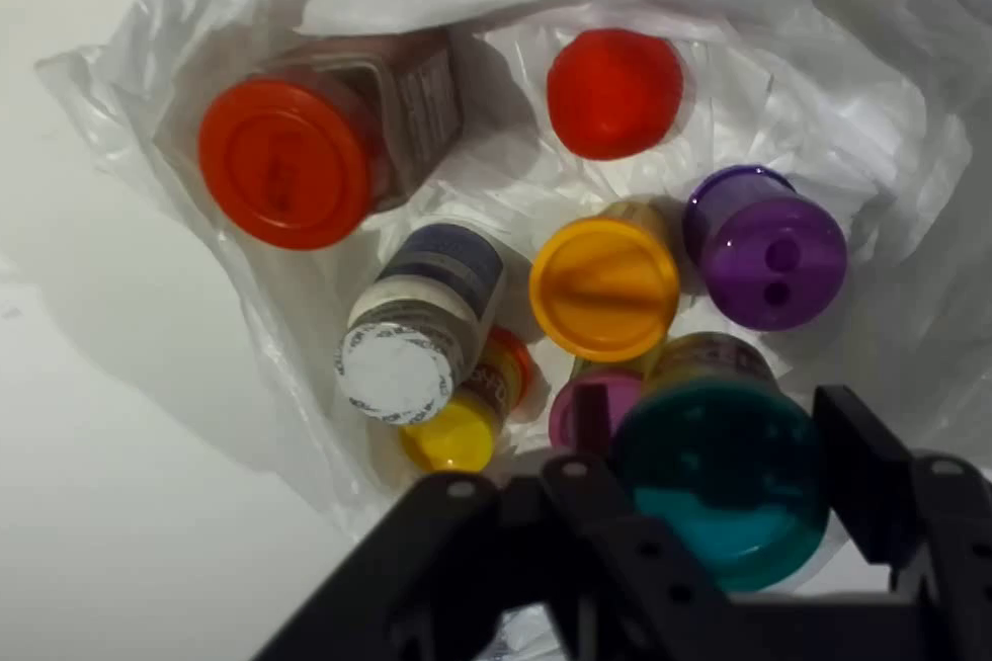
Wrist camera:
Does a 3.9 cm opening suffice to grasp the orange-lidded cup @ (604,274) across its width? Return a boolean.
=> false
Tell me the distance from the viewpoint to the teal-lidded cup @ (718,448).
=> 16.3 cm, roughly.
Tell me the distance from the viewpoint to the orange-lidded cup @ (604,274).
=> Approximately 24.6 cm.
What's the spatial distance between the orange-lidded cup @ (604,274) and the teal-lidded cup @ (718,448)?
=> 9.6 cm or so.
